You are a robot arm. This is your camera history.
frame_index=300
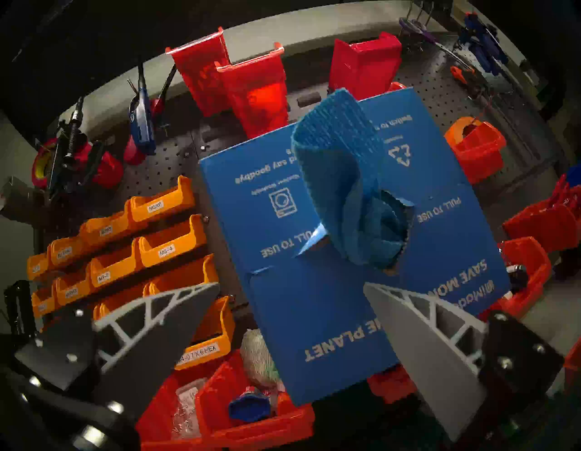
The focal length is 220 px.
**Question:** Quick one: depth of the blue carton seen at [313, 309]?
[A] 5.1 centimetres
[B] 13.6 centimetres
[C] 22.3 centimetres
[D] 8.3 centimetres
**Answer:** [B]

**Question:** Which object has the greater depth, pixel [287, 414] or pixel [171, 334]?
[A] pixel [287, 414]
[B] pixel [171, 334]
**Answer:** [A]

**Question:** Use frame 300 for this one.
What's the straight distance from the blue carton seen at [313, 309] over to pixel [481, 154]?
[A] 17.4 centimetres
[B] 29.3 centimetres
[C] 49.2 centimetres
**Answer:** [B]

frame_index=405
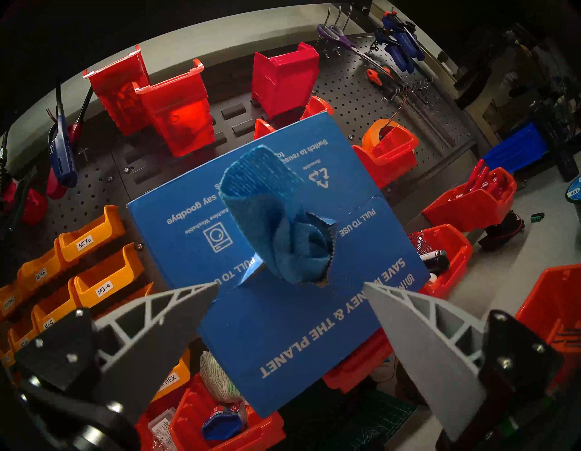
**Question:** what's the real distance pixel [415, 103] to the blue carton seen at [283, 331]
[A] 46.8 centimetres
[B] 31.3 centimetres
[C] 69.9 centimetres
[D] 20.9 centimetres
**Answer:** [C]

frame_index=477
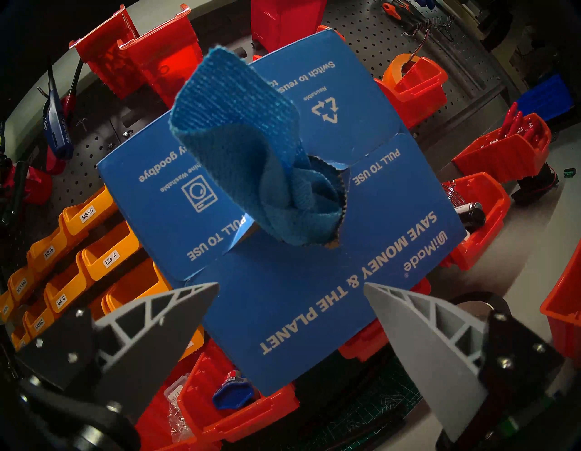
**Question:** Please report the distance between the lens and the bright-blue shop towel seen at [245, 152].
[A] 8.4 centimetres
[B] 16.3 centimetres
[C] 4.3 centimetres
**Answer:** [A]

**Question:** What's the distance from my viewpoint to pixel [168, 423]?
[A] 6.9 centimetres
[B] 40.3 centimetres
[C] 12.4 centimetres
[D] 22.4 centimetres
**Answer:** [D]

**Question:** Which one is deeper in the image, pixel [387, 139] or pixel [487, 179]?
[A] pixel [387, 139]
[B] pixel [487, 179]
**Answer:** [B]

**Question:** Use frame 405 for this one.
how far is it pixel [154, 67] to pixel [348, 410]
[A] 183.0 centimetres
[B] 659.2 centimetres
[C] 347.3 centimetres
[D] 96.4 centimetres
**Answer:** [D]

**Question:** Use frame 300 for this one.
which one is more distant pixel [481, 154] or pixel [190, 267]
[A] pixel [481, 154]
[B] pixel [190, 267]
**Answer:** [B]

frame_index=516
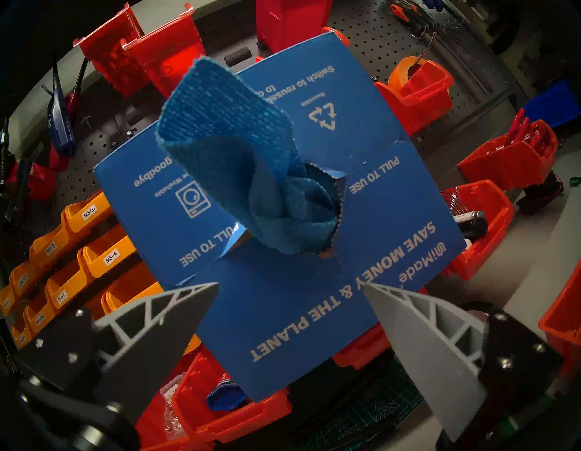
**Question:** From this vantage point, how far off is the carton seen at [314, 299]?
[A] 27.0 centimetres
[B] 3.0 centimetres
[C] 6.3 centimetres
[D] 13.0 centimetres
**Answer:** [D]

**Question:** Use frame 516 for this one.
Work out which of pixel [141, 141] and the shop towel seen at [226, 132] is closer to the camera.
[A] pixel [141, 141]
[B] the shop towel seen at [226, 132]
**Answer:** [B]

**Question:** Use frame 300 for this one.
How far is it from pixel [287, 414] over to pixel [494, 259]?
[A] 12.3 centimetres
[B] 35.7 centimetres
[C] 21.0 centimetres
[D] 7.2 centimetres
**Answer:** [C]

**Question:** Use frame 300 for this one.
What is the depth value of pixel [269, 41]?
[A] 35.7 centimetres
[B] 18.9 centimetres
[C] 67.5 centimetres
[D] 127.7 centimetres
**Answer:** [C]

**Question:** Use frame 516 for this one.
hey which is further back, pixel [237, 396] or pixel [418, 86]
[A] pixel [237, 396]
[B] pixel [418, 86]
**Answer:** [B]

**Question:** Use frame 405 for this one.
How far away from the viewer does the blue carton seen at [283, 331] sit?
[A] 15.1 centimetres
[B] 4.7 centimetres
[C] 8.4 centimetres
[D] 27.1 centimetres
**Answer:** [A]

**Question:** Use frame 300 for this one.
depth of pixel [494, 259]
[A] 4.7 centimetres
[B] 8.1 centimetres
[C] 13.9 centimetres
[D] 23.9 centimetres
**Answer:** [C]

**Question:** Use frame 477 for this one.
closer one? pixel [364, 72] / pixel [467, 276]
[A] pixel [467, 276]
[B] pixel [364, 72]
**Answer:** [B]

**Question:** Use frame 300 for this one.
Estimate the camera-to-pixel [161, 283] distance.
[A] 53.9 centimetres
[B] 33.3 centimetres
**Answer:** [B]

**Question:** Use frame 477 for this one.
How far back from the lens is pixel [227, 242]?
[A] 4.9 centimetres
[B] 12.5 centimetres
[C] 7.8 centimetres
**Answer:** [B]

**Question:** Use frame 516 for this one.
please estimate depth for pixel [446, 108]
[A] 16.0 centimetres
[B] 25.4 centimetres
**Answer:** [B]

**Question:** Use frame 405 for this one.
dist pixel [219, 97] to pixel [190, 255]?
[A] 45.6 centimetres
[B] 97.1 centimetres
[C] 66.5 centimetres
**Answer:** [A]

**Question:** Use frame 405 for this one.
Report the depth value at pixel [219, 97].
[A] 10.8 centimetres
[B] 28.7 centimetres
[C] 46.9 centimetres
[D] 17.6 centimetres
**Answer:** [C]

